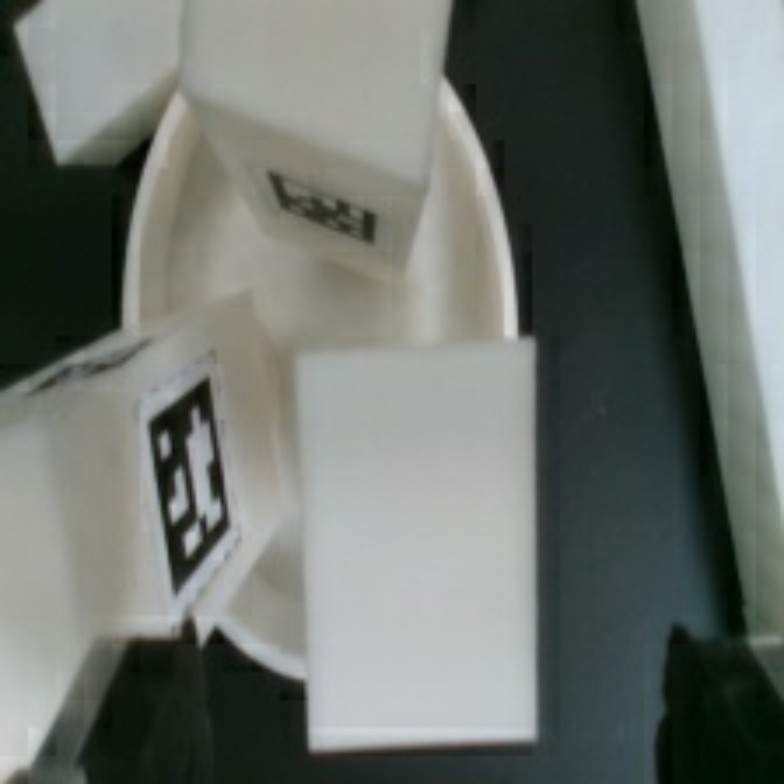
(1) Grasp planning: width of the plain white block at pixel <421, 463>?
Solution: About 0.034 m
